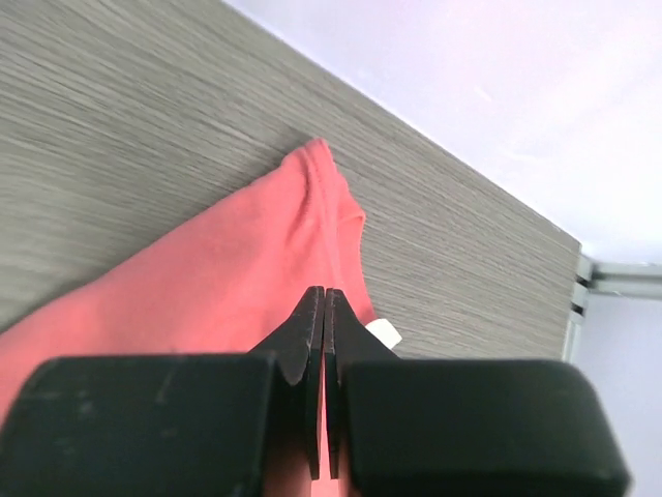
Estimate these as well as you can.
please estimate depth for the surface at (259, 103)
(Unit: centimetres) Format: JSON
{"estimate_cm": 20.4}
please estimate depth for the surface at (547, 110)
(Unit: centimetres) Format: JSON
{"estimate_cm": 21.6}
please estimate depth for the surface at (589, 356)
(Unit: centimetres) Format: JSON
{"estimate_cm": 43.6}
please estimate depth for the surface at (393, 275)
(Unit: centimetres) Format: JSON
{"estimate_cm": 25.3}
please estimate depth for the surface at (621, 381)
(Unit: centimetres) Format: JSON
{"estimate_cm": 40.9}
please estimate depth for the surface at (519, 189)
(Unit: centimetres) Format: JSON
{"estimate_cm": 31.6}
